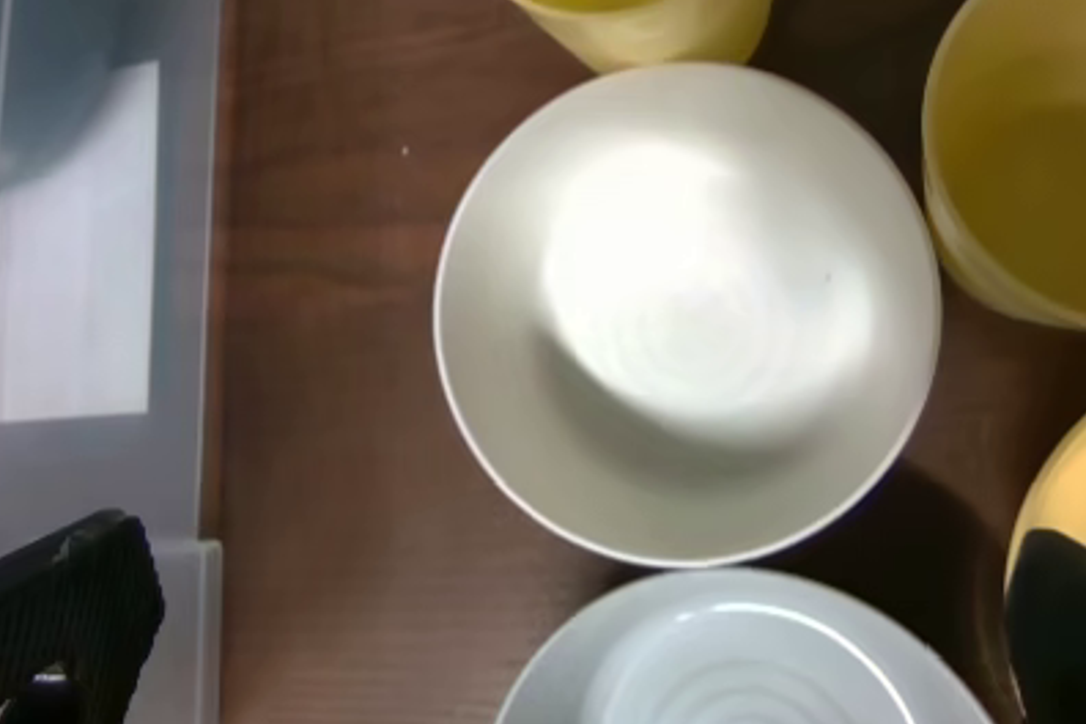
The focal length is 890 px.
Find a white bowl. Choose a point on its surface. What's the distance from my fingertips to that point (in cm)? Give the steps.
Where the fingertips would meet: pixel (566, 597), depth ~ 9.5 cm
White bowl: pixel (689, 292), depth ~ 25.2 cm
Forward = object depth - fingertip depth = 25.2 - 9.5 = 15.7 cm
Right of the fingertips ~ 3.5 cm
Down from the fingertips ~ -2.9 cm
Straight-line distance = sqrt(forward**2 + right**2 + down**2) = sqrt(15.7**2 + 3.5**2 + (-2.9)**2) = 16.3 cm
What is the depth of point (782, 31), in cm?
25.9
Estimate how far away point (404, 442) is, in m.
0.27
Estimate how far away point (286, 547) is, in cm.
27.7
